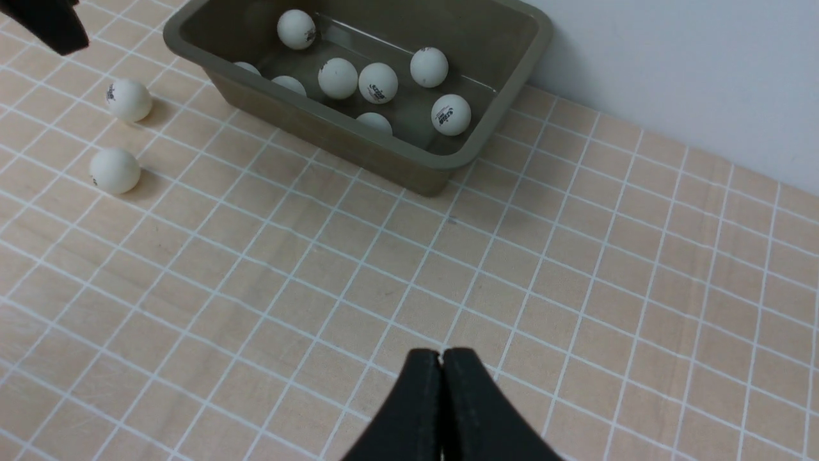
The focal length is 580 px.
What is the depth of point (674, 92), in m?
0.572
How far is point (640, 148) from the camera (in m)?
0.601
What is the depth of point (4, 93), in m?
0.577
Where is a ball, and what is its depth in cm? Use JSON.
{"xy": [450, 107], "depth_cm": 55.9}
